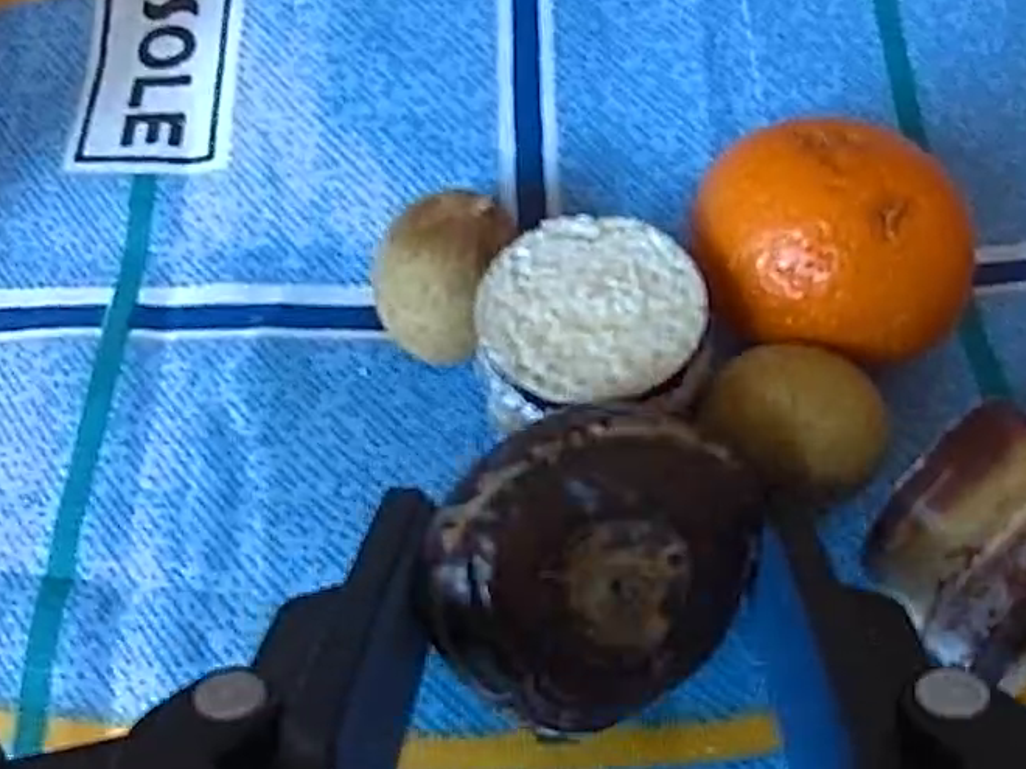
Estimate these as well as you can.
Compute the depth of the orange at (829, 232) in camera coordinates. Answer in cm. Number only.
13.5
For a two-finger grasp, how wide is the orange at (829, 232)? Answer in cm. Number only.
4.5
